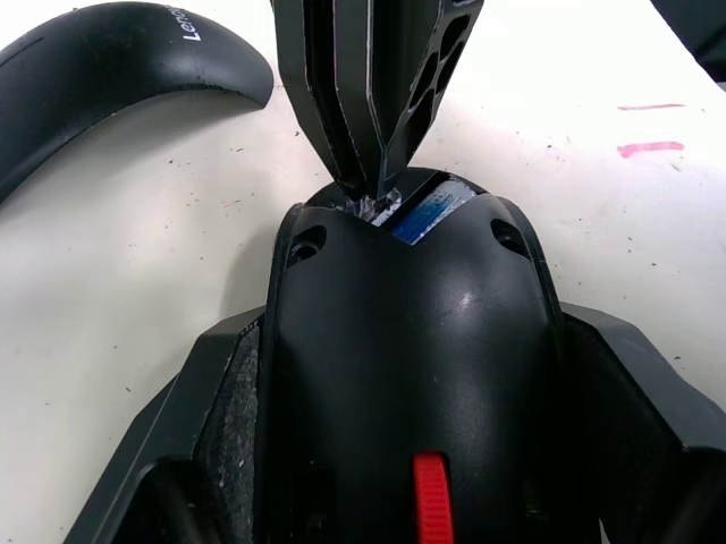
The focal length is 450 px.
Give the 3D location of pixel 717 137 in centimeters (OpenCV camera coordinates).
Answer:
(11.6, -4.4, 14.2)

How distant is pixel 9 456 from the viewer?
0.092 m

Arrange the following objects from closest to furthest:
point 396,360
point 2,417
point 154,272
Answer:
point 396,360
point 2,417
point 154,272

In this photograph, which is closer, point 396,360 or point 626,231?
point 396,360

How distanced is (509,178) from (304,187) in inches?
2.45

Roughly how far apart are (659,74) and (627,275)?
0.098 metres

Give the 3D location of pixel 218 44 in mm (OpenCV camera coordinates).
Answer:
(-47, -75, 144)

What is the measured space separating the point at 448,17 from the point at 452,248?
0.040 m

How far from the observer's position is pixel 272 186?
0.133m

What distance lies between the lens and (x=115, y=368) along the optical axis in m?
0.102

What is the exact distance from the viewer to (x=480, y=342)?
78 millimetres

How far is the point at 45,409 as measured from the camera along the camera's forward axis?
0.320ft

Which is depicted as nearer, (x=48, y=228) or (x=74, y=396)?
(x=74, y=396)

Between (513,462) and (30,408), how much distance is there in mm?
102

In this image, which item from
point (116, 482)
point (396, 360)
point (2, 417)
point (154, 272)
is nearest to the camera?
point (116, 482)

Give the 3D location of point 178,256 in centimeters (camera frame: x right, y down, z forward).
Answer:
(-5.0, -0.4, 12.0)

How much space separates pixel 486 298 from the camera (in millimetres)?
82

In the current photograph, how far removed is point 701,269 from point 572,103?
7.2 centimetres

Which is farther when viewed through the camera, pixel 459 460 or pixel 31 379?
pixel 31 379

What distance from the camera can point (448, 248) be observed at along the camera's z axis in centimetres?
8.7

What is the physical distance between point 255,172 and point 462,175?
0.208 feet

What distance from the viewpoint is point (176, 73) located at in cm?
13.2

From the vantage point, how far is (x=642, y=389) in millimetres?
60
